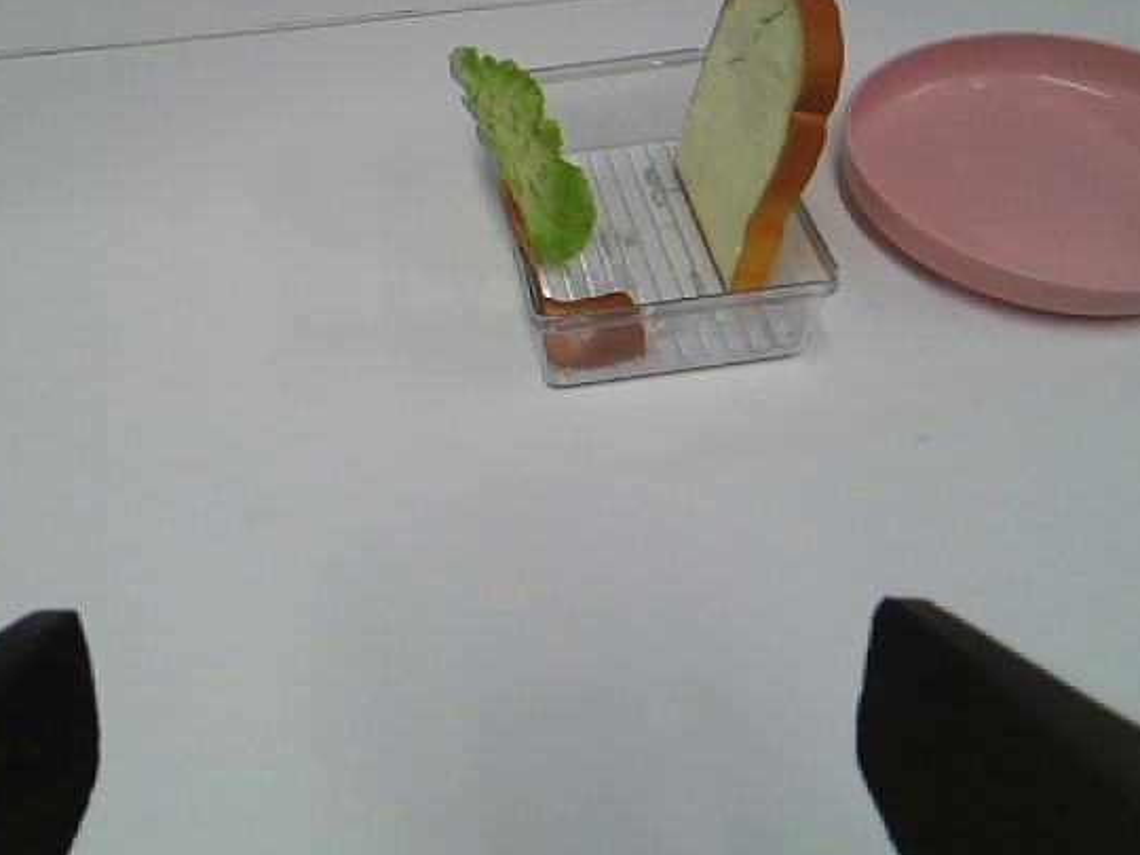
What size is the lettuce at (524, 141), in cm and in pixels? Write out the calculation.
Real size ≈ 10.6 cm
Endpoints: (485, 55), (576, 252)
Size in the image = √((576 − 485)² + (252 − 55)²) = 217 px
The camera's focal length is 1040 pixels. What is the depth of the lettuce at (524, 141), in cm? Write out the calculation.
Depth = focal length × real size ÷ size in the image = 1040 × 10.6 ÷ 217 = 50.8 cm
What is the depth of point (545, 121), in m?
0.492
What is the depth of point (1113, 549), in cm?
40.8
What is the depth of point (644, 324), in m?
0.448
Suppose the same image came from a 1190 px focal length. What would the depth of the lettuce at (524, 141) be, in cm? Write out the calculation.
Depth = focal length × real size ÷ size in the image = 1190 × 10.6 ÷ 217 = 58.1 cm
